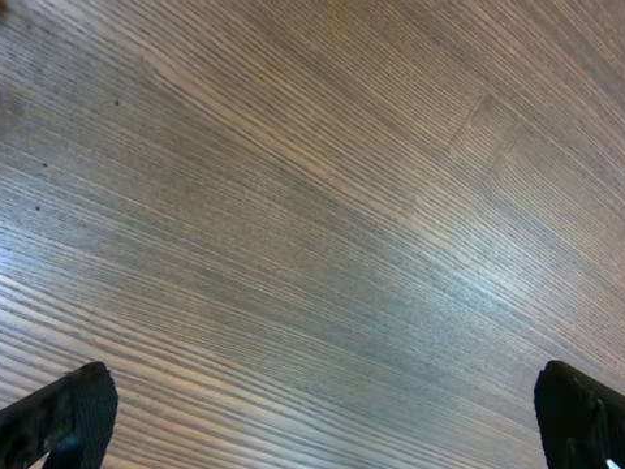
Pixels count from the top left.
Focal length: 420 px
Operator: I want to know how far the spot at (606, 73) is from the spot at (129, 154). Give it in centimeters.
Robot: 28.9
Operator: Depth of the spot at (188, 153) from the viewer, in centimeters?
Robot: 21.7
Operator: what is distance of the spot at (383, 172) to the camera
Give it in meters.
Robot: 0.246
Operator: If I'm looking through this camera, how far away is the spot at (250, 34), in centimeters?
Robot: 20.6
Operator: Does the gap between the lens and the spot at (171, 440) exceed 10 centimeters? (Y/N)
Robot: Y
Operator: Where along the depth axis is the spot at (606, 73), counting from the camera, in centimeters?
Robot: 26.1
